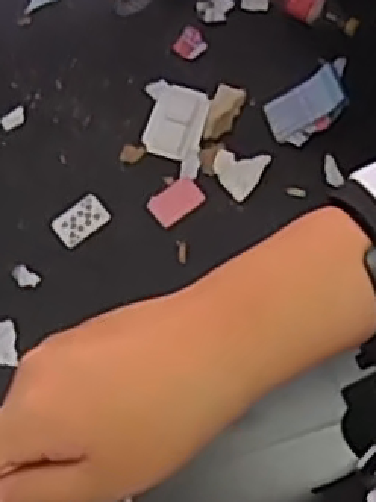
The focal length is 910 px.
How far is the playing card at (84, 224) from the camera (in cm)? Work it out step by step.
Edge pixels: (58, 239), (103, 204)
Physical span ~ 9.2 cm
Span in the image = sqrt((103 - 58)**2 + (239 - 204)**2) = 57 px
Depth = focal length * physical span / span in the image = 910 * 9.2 / 57 = 146.9 cm
